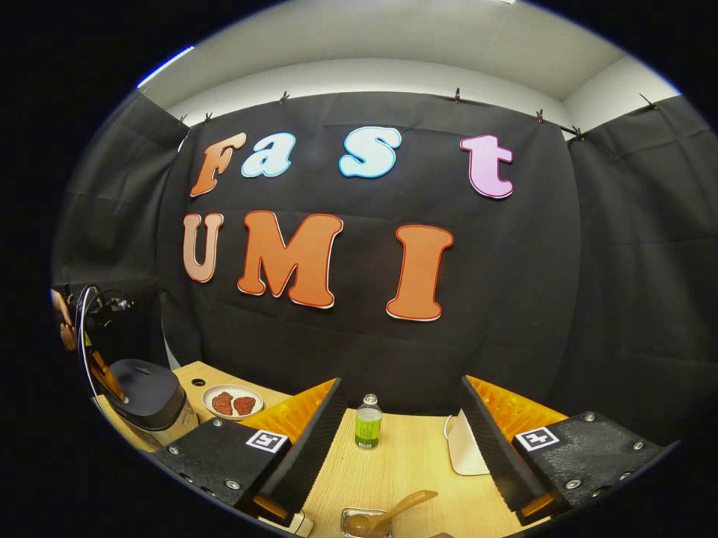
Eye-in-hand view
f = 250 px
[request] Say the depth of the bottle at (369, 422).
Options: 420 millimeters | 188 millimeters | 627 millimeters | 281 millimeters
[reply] 420 millimeters
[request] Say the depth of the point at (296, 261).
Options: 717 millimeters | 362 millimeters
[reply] 717 millimeters
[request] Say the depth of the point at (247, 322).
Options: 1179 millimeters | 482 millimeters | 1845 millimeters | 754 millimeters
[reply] 754 millimeters
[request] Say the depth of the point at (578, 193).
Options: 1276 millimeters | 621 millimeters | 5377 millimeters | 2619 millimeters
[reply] 621 millimeters
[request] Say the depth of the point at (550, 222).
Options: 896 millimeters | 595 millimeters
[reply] 595 millimeters
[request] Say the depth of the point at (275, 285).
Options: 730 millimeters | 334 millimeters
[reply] 730 millimeters
